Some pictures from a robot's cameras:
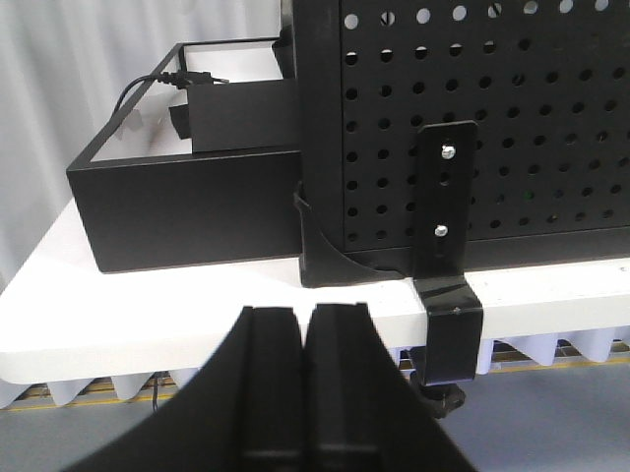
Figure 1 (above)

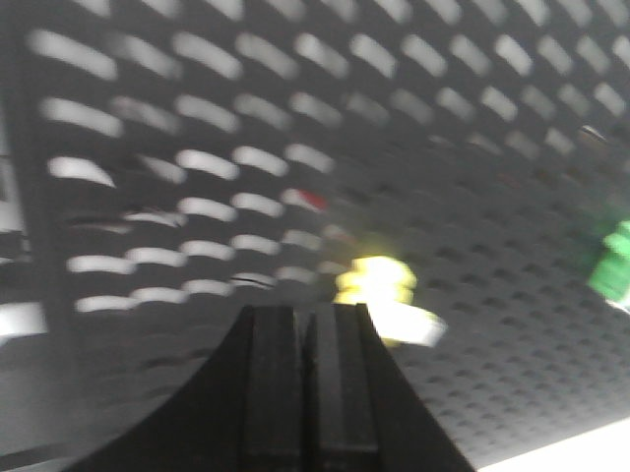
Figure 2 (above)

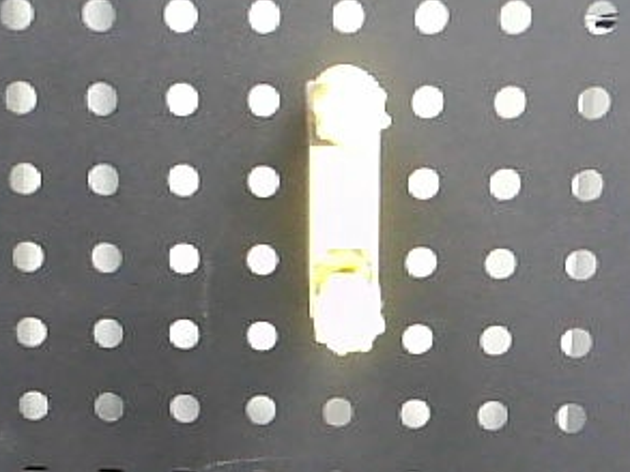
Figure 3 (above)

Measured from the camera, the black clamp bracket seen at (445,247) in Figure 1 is 27.3 centimeters away.
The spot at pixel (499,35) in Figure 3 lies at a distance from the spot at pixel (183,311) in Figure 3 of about 8.2 centimeters.
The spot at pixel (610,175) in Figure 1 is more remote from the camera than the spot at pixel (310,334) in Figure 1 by 16.4 centimeters.
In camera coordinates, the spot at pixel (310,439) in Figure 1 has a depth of 7.0 centimeters.
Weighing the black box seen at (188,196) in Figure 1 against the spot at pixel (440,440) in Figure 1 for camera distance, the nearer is the spot at pixel (440,440) in Figure 1.
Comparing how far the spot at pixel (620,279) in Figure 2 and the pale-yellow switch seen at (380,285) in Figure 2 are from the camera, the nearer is the pale-yellow switch seen at (380,285) in Figure 2.
